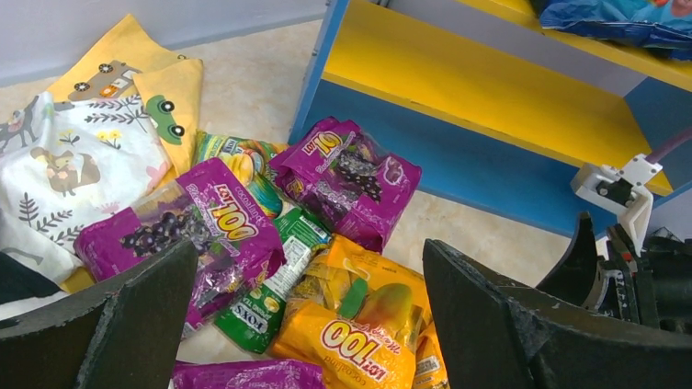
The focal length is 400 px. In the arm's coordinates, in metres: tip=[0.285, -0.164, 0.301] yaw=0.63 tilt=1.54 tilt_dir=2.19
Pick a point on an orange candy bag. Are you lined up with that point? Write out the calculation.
Orange candy bag: pixel (357, 315)
Going straight down, the gripper lands at: (243, 388)
Error right in the picture ≈ 0.102 m
Error up in the picture ≈ 0.069 m
Picture right, in the arm's axes = (cos(yaw), sin(yaw)) = (cos(0.63), sin(0.63)) = (0.808, 0.589)
Picture up, in the arm's axes = (-sin(yaw), cos(yaw)) = (-0.589, 0.808)
Move = error right * picture right + error up * picture up = 0.102 * (0.808, 0.589) + 0.069 * (-0.589, 0.808) = (0.042, 0.116) m
Target = tip + move = (0.285, -0.164) + (0.042, 0.116) = (0.327, -0.048) m
Distance to move = sqrt(0.042^2 + 0.116^2) = 0.123 m
Lined up (within 0.02 m)? 0.123 >= 0.02, so no
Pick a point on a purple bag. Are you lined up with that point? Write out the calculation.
Purple bag: pixel (346, 179)
Going straight down, the gripper lands at: (243, 388)
Error right in the picture ≈ 0.101 m
Error up in the picture ≈ 0.239 m
Picture right, in the arm's axes = (cos(yaw), sin(yaw)) = (cos(0.63), sin(0.63)) = (0.808, 0.589)
Picture up, in the arm's axes = (-sin(yaw), cos(yaw)) = (-0.589, 0.808)
Move = error right * picture right + error up * picture up = 0.101 * (0.808, 0.589) + 0.239 * (-0.589, 0.808) = (-0.059, 0.253) m
Target = tip + move = (0.285, -0.164) + (-0.059, 0.253) = (0.226, 0.089) m
Distance to move = sqrt((-0.059)^2 + 0.253^2) = 0.260 m
Lined up (within 0.02 m)? 0.260 >= 0.02, so no
